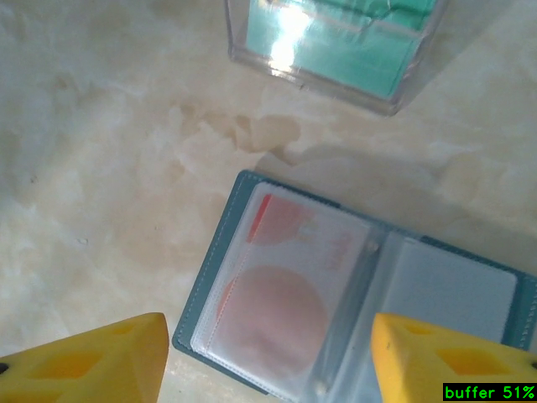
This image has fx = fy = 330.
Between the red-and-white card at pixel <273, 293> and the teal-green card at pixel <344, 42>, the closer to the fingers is the red-and-white card.
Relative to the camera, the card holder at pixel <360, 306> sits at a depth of 0.159 meters.
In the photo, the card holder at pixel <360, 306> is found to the right of the gripper.
